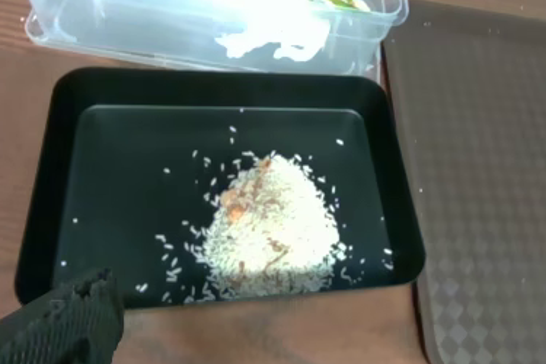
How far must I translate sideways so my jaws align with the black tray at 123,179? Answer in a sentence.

The TCP must translate sideways to align with the black tray at 123,179, by 16.3 cm to the left.

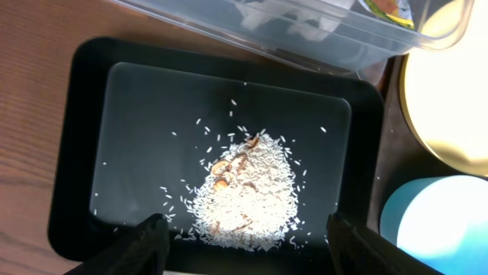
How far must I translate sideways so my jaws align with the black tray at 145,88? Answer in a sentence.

The TCP must translate sideways to align with the black tray at 145,88, by 9.8 cm to the left.

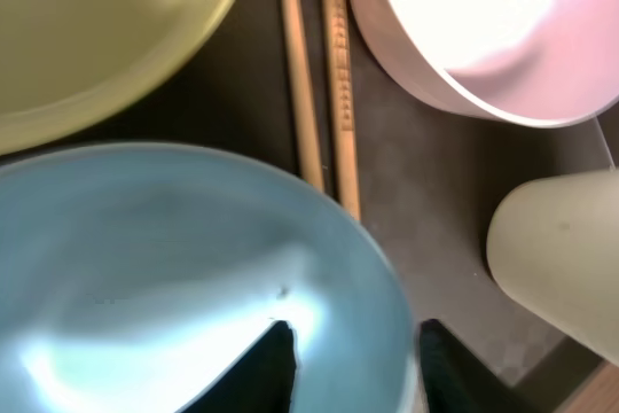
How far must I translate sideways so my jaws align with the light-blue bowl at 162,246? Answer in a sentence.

The TCP must translate sideways to align with the light-blue bowl at 162,246, by 5.8 cm to the left.

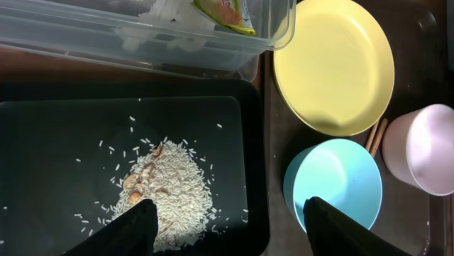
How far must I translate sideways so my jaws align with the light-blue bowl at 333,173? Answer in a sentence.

The TCP must translate sideways to align with the light-blue bowl at 333,173, by 13.5 cm to the right.

